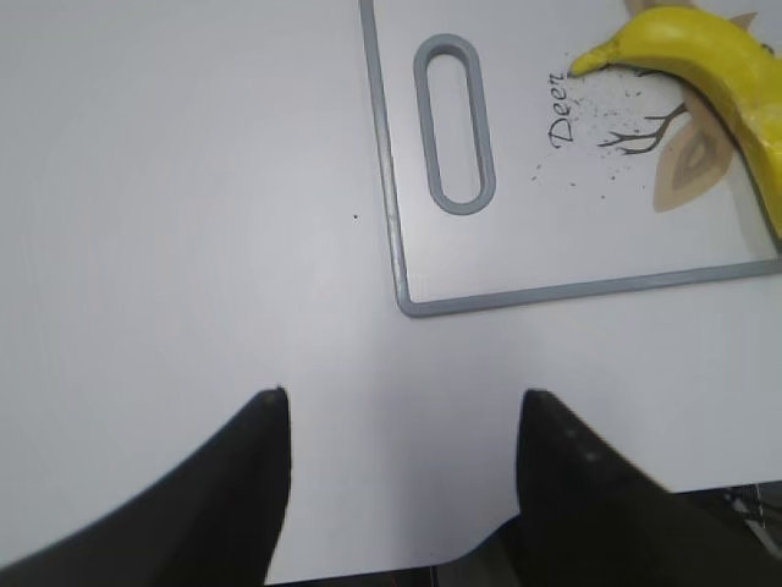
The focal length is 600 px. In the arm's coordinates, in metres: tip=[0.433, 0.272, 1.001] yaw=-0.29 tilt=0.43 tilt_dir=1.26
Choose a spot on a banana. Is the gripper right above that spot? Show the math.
Banana: pixel (688, 43)
Spot straight below the gripper: (394, 358)
Gap right in the image ≈ 0.162 m
Gap up in the image ≈ 0.179 m
Image right, in the arm's axes = (cos(yaw), sin(yaw)) = (cos(-0.29), sin(-0.29)) = (0.958, -0.286)
Image up, in the arm's axes = (-sin(yaw), cos(yaw)) = (0.286, 0.958)
Move = gap right × image right + gap up × image up = 0.162 × (0.958, -0.286) + 0.179 × (0.286, 0.958) = (0.206, 0.125) m
New position = tip + move = (0.433, 0.272) + (0.206, 0.125) = (0.639, 0.397) m
Distance to move = √(0.206² + 0.125²) = 0.241 m
Lined up (within 0.02 m)? 0.241 ≥ 0.02, so no
